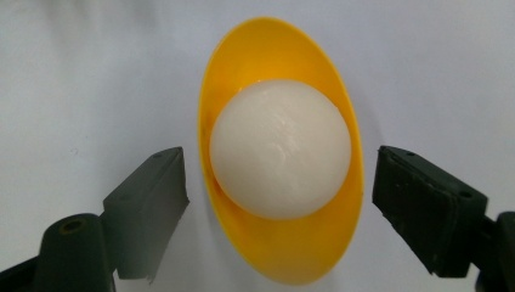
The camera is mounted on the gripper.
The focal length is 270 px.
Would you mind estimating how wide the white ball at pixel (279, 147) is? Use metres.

0.060

